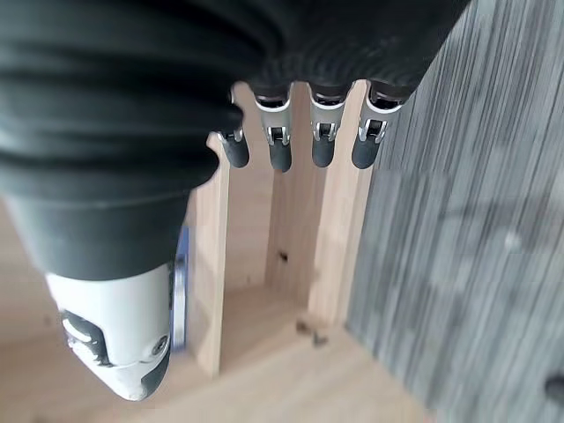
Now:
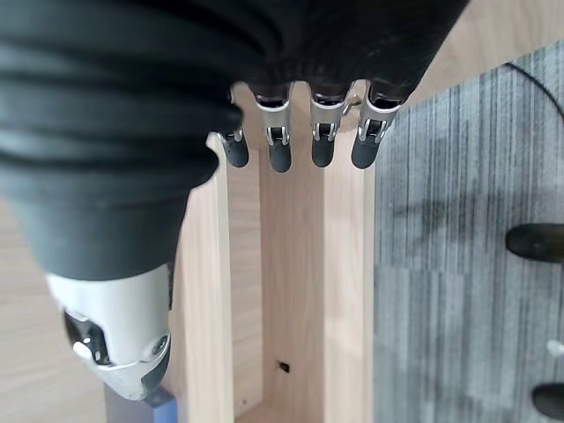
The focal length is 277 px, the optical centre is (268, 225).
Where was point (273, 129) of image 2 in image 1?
on the gripper
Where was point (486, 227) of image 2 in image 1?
[477, 130]
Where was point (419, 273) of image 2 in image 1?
[409, 177]
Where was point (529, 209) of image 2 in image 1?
[519, 111]
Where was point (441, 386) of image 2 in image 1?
[408, 273]
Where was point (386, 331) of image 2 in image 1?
[372, 229]
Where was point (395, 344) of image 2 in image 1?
[377, 239]
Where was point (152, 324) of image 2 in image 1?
on the gripper
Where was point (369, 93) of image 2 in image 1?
on the gripper
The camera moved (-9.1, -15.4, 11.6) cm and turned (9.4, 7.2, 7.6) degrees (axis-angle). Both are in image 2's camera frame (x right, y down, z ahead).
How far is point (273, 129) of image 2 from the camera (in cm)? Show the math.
In image 1: it moves with the camera, so can't triangulate
Depth ≈ 14.0 cm
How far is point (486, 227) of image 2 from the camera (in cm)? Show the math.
In image 1: (477, 130)
Lens distortion: small
Corrected for the turn = (477, 130) rotated by (-9.4, -7.2, -7.6) degrees = (410, 162)
Parallax in x = 410 - 486 = -76 px
Pixels from centre = 410 - 268 = 142 px
Depth = (focal length * move right - pixels from centre * move ahead) / parallax = (277 * (-9.1) - 142 * 11.6) / (-76) = (-2520.7 - 1647.2) / (-76) = -4167.9 / (-76) = 54.8 cm
